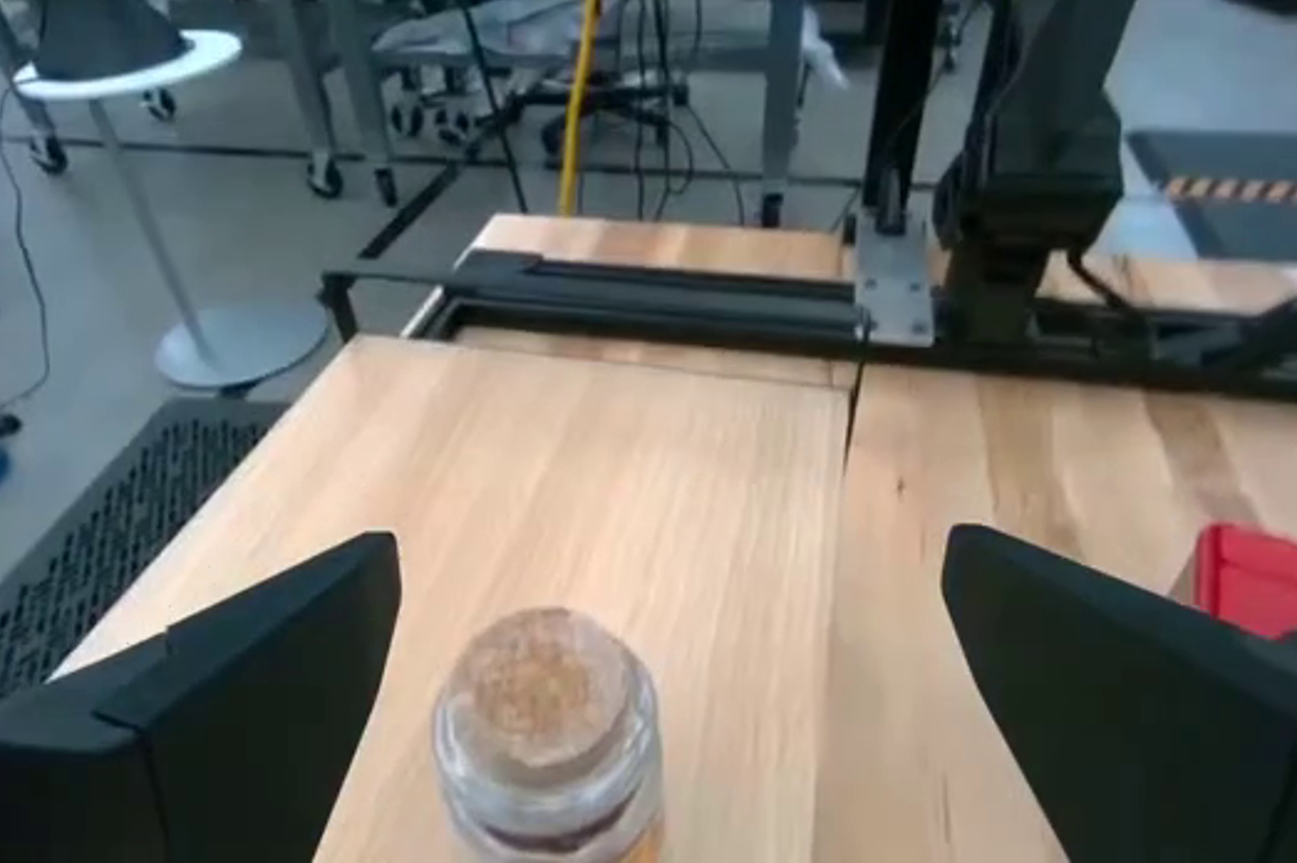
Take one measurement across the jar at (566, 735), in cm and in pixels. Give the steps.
Physical span: about 3.9 cm
Edges: (432, 735), (660, 735)
Span in the image = 660 - 432 = 228 px
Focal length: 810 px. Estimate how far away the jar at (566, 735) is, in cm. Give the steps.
Depth = focal length * physical span / span in the image = 810 * 3.9 / 228 = 13.9 cm
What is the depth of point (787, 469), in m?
0.25
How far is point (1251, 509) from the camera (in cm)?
42.4
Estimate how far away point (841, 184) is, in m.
2.40
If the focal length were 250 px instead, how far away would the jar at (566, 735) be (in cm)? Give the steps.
Depth = focal length * physical span / span in the image = 250 * 3.9 / 228 = 4.3 cm
